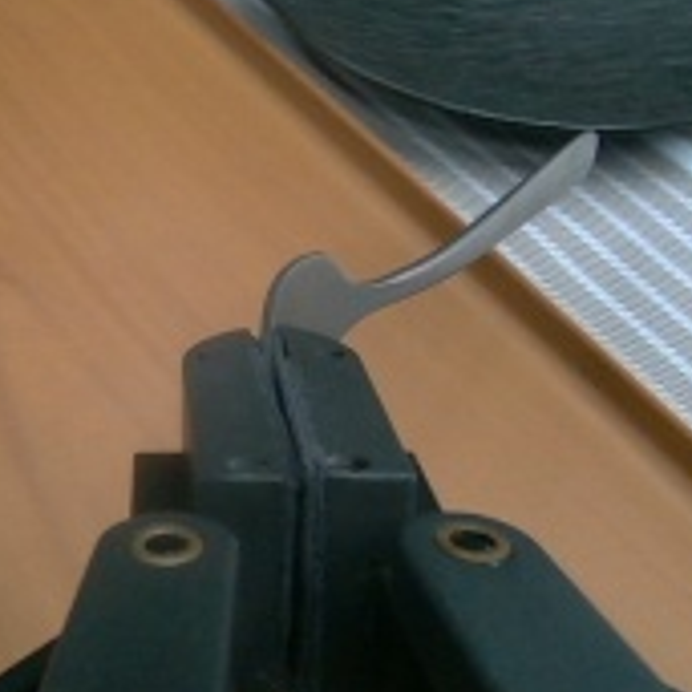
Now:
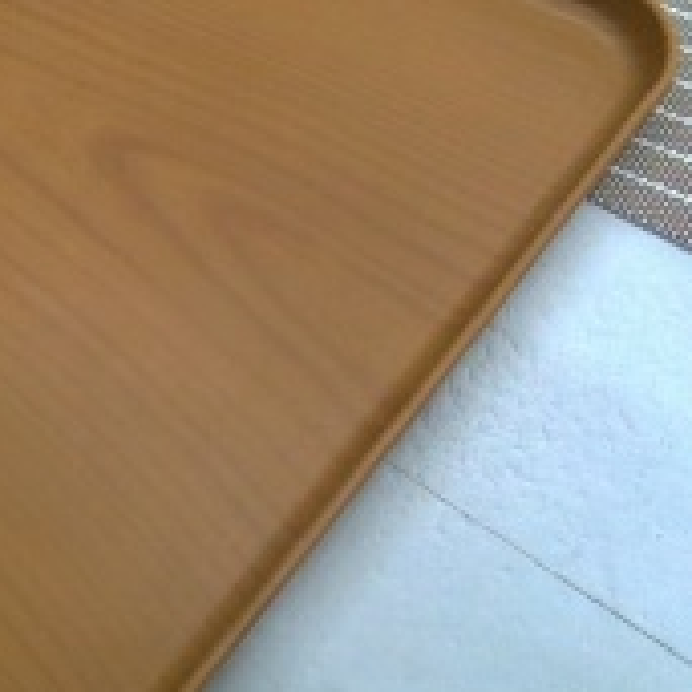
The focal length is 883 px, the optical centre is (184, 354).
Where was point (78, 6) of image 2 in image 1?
[181, 332]
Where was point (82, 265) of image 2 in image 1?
hidden
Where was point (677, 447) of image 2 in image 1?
out of view
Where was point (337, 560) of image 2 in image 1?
out of view
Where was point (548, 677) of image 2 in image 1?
out of view
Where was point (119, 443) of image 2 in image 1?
out of view
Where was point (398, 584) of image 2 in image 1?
out of view
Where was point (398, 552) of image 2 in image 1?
out of view
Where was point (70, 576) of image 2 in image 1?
out of view
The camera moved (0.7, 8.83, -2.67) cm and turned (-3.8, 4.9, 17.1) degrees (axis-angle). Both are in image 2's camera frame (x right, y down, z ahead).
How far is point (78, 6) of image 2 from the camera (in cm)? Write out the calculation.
Same point in image 1: (181, 332)
Lens distortion: small
With the camera's turn undone = (181, 332) rotated by (3.8, -4.9, -17.1) degrees = (91, 287)
Shift in y = 287 - 6 = 281 px
Pixels from centre = 287 - 354 = -67 px
Depth = (focal length * move down - pixels from centre * move ahead) / shift = (883 * 8.83 - (-67) * (-2.67)) / 281 = (7796.89 - 178.89) / 281 = 7618 / 281 = 27.1 cm
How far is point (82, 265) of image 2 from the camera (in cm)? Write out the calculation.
Same point in image 1: hidden, so can't triangulate
Estimated depth: about 22.1 cm
